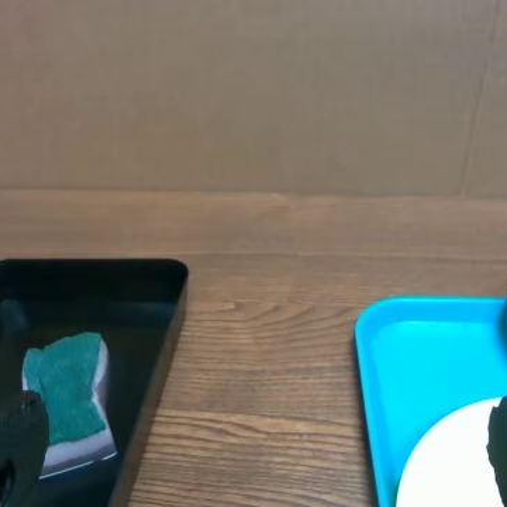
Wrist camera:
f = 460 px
Q: How far ahead along the tool axis is the blue plate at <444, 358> from the TCP?
A: 19.7 cm
Q: would 30 cm of forward travel leave the gripper short of the sponge at <65, 368>
A: no
Q: What's the sideways correction so the jaws line up with the sponge at <65, 368>?
A: 13.1 cm to the left
Q: Is the blue plate right of the gripper or left of it?
A: right
